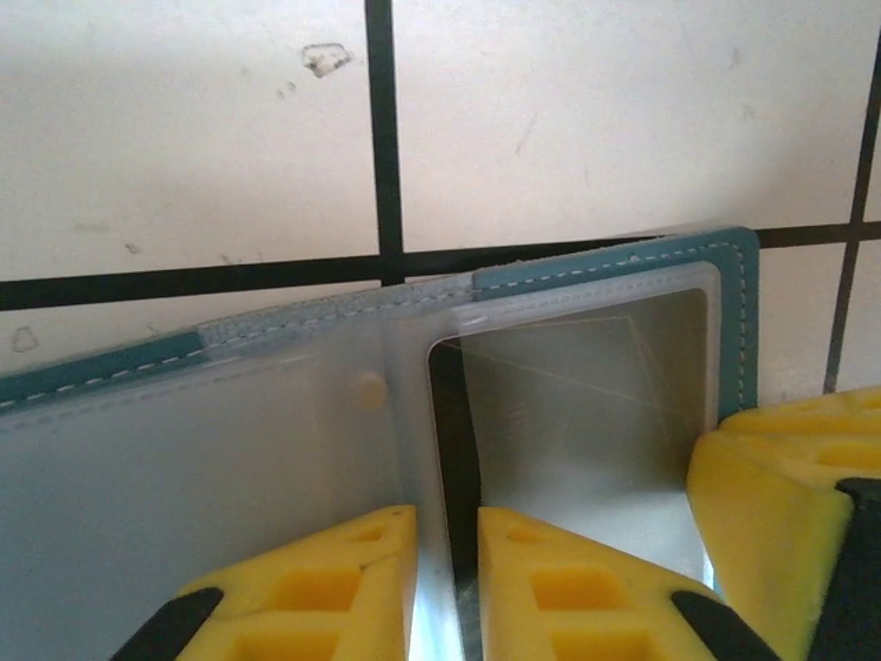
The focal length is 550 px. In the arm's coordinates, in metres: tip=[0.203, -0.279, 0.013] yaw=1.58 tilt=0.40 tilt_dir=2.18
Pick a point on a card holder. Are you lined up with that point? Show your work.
Card holder: pixel (737, 317)
Spot straight below the gripper: (441, 524)
Error right in the picture ~ 0.061 m
Error up in the picture ~ 0.032 m
Picture right, in the arm's axes = (cos(yaw), sin(yaw)) = (cos(1.58), sin(1.58)) = (-0.009, 1.000)
Picture up, in the arm's axes = (-sin(yaw), cos(yaw)) = (-1.000, -0.009)
Move = error right * picture right + error up * picture up = 0.061 * (-0.009, 1.000) + 0.032 * (-1.000, -0.009) = (-0.033, 0.061) m
Target = tip + move = (0.203, -0.279) + (-0.033, 0.061) = (0.170, -0.218) m
Length of the move = sqrt((-0.033)**2 + 0.061**2) = 0.069 m
Lined up (within 0.02 m)? 0.069 >= 0.02, so no
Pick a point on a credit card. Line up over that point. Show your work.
Credit card: pixel (461, 413)
Spot straight below the gripper: (441, 524)
Error right in the picture ~ 0.004 m
Error up in the picture ~ 0.020 m
Picture right, in the arm's axes = (cos(yaw), sin(yaw)) = (cos(1.58), sin(1.58)) = (-0.009, 1.000)
Picture up, in the arm's axes = (-sin(yaw), cos(yaw)) = (-1.000, -0.009)
Move = error right * picture right + error up * picture up = 0.004 * (-0.009, 1.000) + 0.020 * (-1.000, -0.009) = (-0.020, 0.004) m
Target = tip + move = (0.203, -0.279) + (-0.020, 0.004) = (0.183, -0.275) m
Length of the move = sqrt((-0.020)**2 + 0.004**2) = 0.02040 m
Lined up to begin with (within 0.02 m)? 0.02040 >= 0.02, so no
